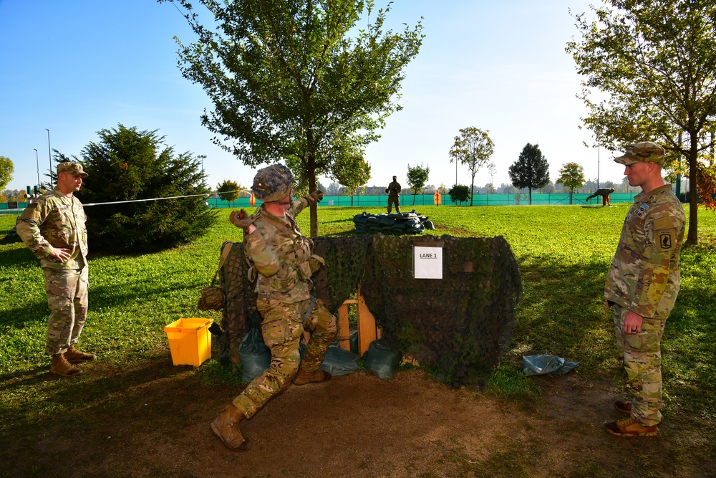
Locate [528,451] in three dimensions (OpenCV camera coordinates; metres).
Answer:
(1.34, 1.67, 3.51)

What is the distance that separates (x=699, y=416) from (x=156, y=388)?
5.21 m

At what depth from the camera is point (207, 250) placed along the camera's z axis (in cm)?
1358

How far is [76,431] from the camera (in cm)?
391

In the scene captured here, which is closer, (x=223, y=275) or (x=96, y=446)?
(x=96, y=446)

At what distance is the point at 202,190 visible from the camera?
14953 mm

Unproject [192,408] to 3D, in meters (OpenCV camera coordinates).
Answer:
(-1.60, 1.64, 4.30)

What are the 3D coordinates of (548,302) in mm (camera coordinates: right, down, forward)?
(3166, 1045, 7402)

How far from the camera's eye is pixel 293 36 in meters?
8.99

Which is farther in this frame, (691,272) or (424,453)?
(691,272)

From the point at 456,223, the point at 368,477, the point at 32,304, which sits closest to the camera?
the point at 368,477

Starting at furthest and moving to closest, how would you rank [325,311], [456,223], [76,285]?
[456,223] > [76,285] > [325,311]

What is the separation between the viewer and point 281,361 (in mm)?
3811

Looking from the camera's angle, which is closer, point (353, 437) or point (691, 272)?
point (353, 437)

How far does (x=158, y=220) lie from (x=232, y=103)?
5492 millimetres

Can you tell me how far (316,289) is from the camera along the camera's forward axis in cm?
498

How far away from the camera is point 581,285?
841 cm

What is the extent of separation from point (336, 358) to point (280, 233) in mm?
1799

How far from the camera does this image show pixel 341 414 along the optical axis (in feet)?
13.5

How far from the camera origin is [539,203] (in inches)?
2665

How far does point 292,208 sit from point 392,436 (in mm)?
2269

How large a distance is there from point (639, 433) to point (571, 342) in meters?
2.07

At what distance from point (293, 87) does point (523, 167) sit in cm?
6224
